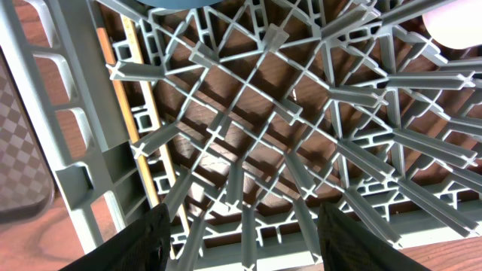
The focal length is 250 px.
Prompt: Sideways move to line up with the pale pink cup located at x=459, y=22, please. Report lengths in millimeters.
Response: 168 mm to the right

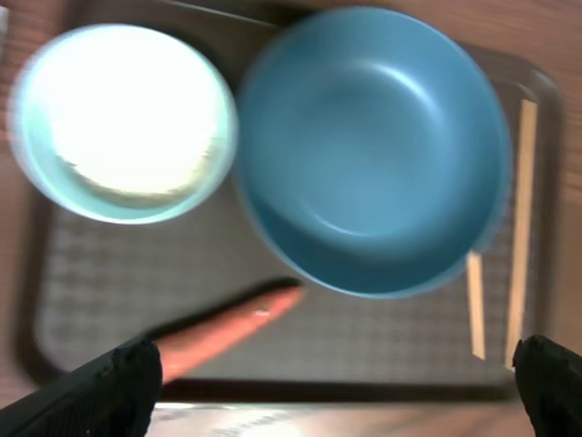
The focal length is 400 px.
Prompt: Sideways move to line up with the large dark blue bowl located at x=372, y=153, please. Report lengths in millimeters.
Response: 30 mm to the right

